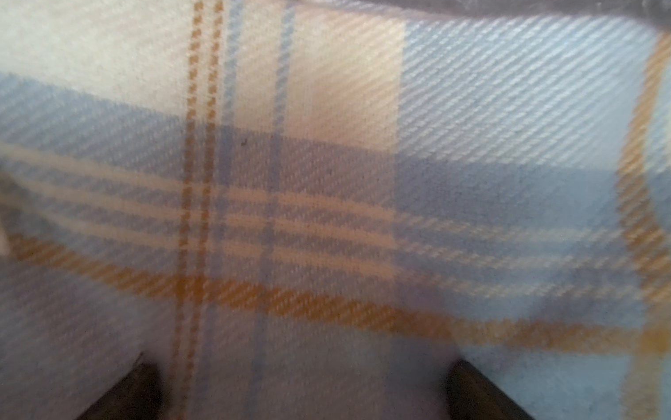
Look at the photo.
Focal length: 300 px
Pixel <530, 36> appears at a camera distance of 97 millimeters.
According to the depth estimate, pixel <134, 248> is 88 millimeters from the camera.
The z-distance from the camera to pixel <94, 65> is 75 millimeters.
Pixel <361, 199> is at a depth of 97 millimeters.
